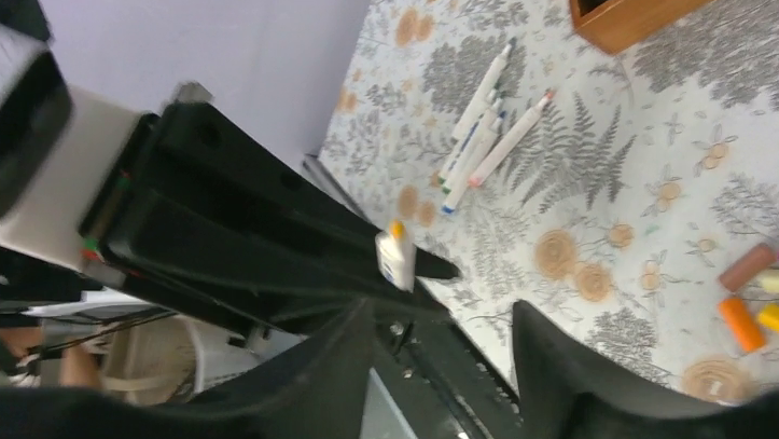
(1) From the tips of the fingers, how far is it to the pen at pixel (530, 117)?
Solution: 0.283 metres.
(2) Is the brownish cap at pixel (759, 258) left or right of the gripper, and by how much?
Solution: Right by 0.175 metres.
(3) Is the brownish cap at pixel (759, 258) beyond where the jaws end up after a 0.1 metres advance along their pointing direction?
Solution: No.
